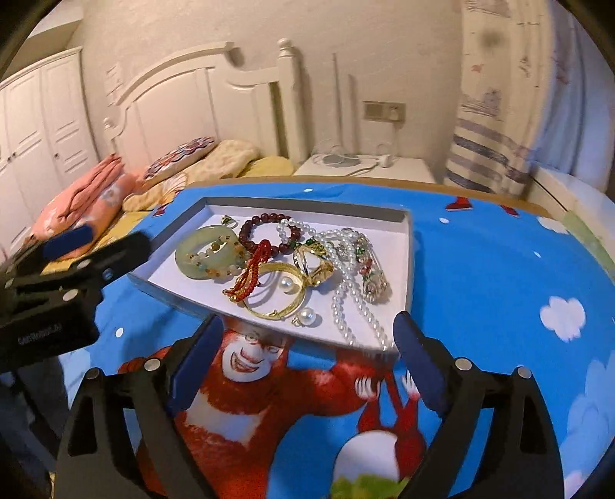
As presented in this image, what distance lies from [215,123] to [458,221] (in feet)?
3.830

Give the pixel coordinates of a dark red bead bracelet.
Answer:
[265, 221]

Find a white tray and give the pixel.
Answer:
(404, 246)

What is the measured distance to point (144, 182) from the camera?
0.850m

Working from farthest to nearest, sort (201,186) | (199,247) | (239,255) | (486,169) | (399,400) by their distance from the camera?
(486,169) > (201,186) > (199,247) > (239,255) > (399,400)

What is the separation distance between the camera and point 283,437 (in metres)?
0.117

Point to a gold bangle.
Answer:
(287, 309)

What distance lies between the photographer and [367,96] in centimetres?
80.5

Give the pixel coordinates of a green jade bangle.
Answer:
[192,251]

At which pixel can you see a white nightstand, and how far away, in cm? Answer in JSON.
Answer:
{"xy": [407, 170], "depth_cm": 79.4}

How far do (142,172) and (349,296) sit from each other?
55.93 inches

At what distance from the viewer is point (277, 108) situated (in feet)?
2.987

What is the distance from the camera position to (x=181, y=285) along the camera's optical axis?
23.1 cm

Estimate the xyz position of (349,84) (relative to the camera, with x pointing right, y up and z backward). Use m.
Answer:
(0.166, 0.701, -0.790)

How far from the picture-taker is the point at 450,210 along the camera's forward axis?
11.49 inches

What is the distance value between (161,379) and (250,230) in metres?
0.243

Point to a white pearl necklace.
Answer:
(338, 309)

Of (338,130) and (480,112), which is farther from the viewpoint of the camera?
(338,130)

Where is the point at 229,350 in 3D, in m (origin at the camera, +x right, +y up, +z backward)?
(-0.063, -0.077, -0.170)

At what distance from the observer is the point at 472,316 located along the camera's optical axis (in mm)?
166

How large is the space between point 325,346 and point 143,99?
163.7cm

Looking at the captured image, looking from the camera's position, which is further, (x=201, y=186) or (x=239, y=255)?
(x=201, y=186)

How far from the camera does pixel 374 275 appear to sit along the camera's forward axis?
0.193m
